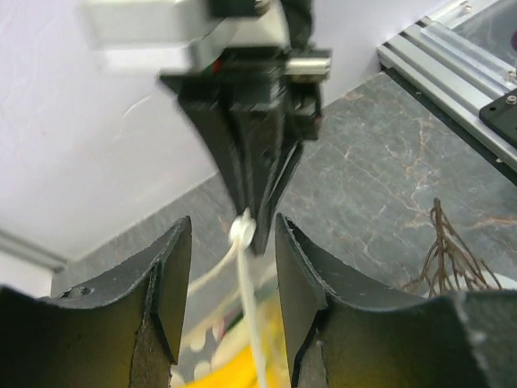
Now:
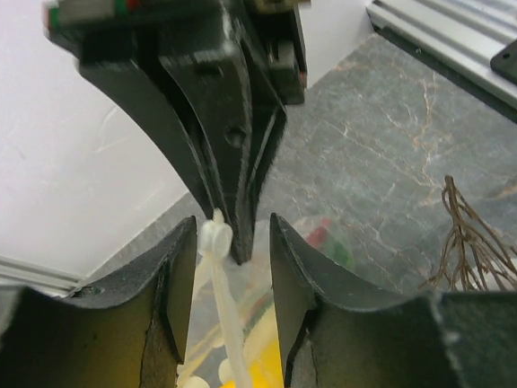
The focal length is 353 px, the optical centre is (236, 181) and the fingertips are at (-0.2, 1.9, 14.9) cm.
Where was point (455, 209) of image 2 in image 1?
[440, 226]
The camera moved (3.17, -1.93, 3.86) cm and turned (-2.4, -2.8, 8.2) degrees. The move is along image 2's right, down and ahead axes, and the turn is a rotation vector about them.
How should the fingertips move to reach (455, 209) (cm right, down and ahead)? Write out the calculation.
In image 1: (440, 226)
Lens distortion: small
Corrected for the turn = (440, 226) rotated by (2.4, 2.8, -8.2) degrees = (466, 181)
Parallax in y = 181 − 209 = -28 px
Pixels from centre = 181 − 181 = 0 px
Depth = (focal length × move down − pixels from centre × move ahead) / parallax = (353 × (-1.93) − 0 × 3.86) / (-28) = (-681.29 − 0) / (-28) = -681.29 / (-28) = 24.3 cm
Right of the camera = (x − centre x) × depth / focal length = (455 − 236) × 24.3 / 353 = 15.1 cm
Down from the camera = (y − centre y) × depth / focal length = (209 − 181) × 24.3 / 353 = 1.9 cm
From the fingertips = (right, down, depth) − fingertips = (15.1, 1.9, 24.3) − (-0.2, 1.9, 14.9) = (15.3, 0.0, 9.4) cm
Is that point where the fingertips would close? no
